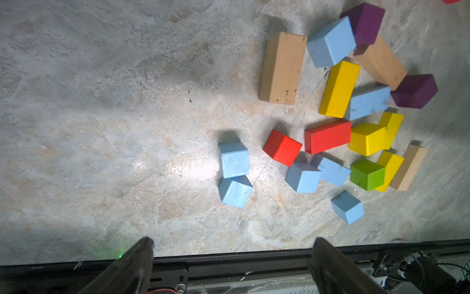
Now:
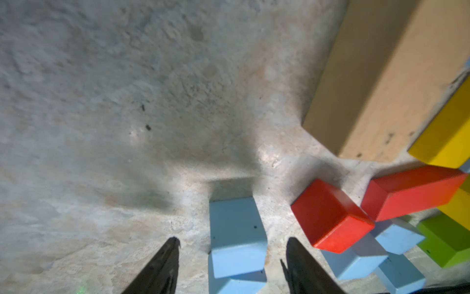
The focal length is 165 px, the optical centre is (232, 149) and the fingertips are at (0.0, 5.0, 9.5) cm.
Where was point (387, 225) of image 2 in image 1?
[321, 159]
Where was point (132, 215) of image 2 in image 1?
[178, 153]
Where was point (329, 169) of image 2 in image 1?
[279, 124]
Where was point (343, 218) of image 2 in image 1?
[283, 138]
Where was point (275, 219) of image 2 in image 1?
[255, 159]
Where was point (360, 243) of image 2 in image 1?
[303, 164]
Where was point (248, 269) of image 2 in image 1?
[240, 172]
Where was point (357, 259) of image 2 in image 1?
[302, 172]
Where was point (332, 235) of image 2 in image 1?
[280, 149]
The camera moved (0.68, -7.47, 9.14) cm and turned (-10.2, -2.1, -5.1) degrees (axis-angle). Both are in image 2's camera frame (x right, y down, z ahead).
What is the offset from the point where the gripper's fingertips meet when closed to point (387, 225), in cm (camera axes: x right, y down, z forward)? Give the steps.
In image 1: (321, 159)
Lens distortion: small
With the camera's turn undone = (321, 159) rotated by (10.2, 2.1, 5.1) degrees = (329, 138)
Disparity in y = 138 − 225 = -87 px
Pixels from centre = 138 − 149 = -11 px
Depth = (focal length × move down − pixels from centre × move ahead) ÷ disparity = (165 × (-7.47) − (-11) × 9.14) ÷ (-87) = (-1232.55 − (-100.54)) ÷ (-87) = -1132.01 ÷ (-87) = 13.0 cm
Right of the camera ≈ 12.3 cm
Down from the camera ≈ 5.6 cm
Offset = (right, down, depth) − fingertips = (12.3, 5.6, 13.0) − (0.0, 5.0, 9.5) = (12.3, 0.6, 3.5) cm
Would the fingertips close on that exact spot? no
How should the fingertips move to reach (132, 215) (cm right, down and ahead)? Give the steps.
In image 1: (178, 153)
Lens distortion: small
With the camera's turn undone = (178, 153) rotated by (10.2, 2.1, 5.1) degrees = (185, 119)
Disparity in y = 119 − 215 = -96 px
Pixels from centre = 119 − 149 = -30 px
Depth = (focal length × move down − pixels from centre × move ahead) ÷ disparity = (165 × (-7.47) − (-30) × 9.14) ÷ (-96) = (-1232.55 − (-274.2)) ÷ (-96) = -958.35 ÷ (-96) = 10.0 cm
Right of the camera ≈ -6.0 cm
Down from the camera ≈ 3.7 cm
Offset = (right, down, depth) − fingertips = (-6.0, 3.7, 10.0) − (0.0, 5.0, 9.5) = (-6.0, -1.3, 0.5) cm
Would the fingertips close on that exact spot? no
